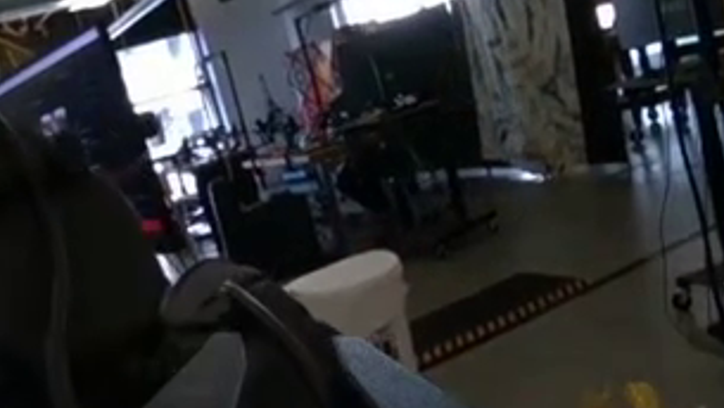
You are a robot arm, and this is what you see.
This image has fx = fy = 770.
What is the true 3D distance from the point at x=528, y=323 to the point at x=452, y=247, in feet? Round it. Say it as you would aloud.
Four feet
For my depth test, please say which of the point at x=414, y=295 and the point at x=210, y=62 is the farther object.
The point at x=210, y=62
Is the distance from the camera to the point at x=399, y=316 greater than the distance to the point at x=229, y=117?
No
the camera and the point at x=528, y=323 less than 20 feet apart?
Yes
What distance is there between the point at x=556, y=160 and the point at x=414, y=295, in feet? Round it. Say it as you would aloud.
Six feet
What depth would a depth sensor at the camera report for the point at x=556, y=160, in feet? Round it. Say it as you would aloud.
Eighteen feet
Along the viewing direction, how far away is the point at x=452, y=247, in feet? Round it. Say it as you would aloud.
Sixteen feet
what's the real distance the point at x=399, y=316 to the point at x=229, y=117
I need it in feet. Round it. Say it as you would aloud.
Eight feet
